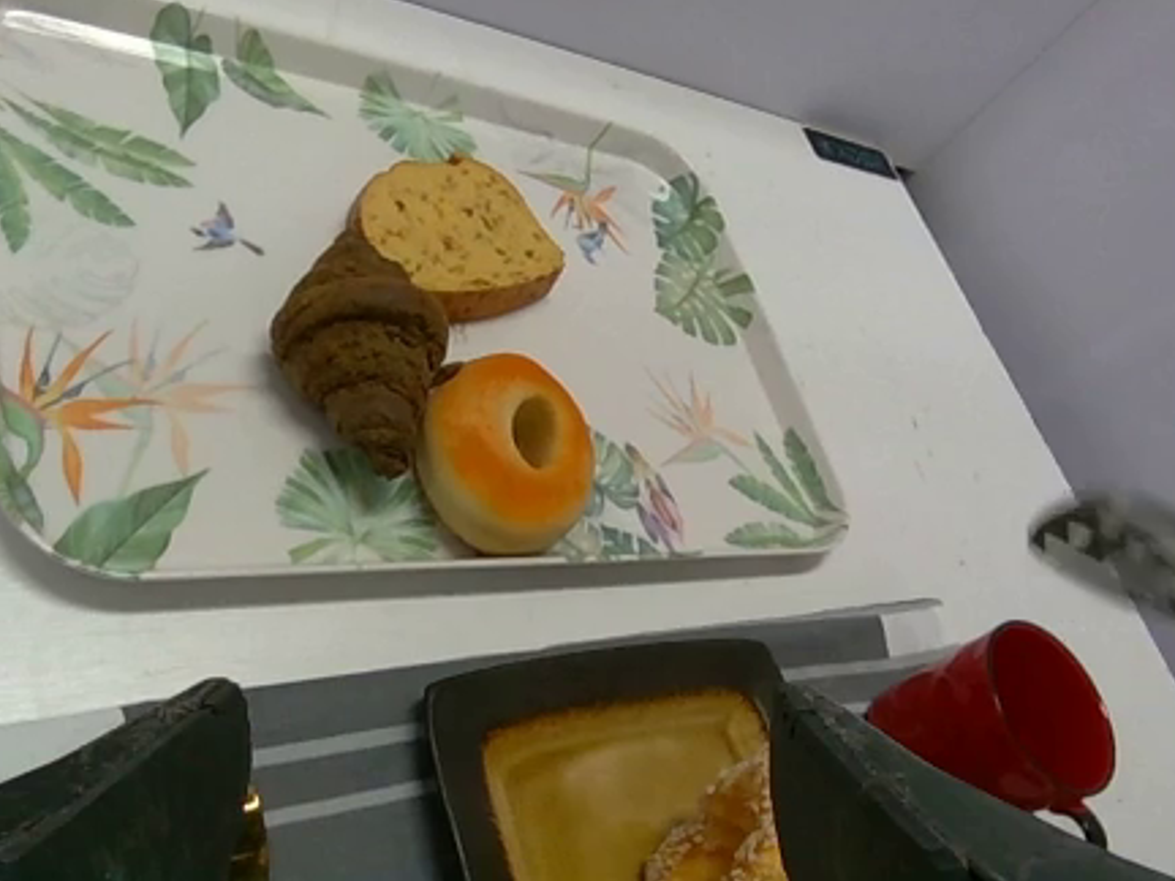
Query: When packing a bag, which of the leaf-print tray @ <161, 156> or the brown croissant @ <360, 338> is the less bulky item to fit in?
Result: the brown croissant
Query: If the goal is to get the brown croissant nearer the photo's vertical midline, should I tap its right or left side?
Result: left
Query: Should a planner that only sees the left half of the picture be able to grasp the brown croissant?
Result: yes
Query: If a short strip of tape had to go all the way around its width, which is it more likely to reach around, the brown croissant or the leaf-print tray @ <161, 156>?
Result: the brown croissant
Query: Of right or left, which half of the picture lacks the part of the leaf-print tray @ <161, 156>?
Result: right
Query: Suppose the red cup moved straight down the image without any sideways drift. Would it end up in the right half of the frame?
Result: yes
